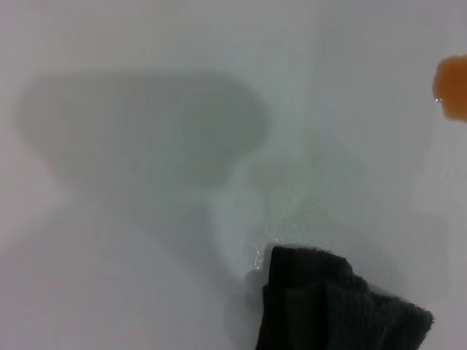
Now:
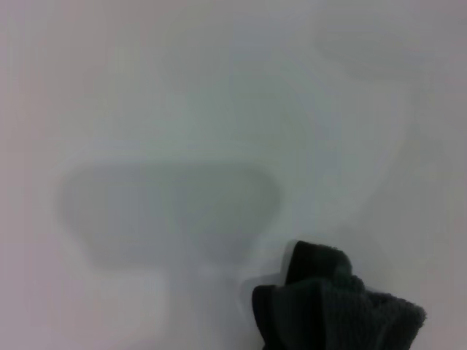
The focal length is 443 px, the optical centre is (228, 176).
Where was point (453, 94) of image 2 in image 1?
out of view
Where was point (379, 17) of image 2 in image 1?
out of view
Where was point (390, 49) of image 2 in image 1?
out of view
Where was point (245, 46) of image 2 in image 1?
out of view
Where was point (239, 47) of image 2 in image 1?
out of view
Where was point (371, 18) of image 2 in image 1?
out of view
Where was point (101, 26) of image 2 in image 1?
out of view
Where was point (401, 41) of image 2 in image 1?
out of view
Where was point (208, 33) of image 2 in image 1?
out of view
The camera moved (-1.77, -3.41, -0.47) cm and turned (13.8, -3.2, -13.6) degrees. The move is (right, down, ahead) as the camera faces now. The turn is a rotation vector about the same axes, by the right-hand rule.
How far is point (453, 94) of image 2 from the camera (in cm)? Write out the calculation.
Same point in image 1: out of view, so can't triangulate
Depth ~ 24.7 cm
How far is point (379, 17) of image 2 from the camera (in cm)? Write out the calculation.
Same point in image 1: out of view, so can't triangulate
Depth ~ 25.8 cm
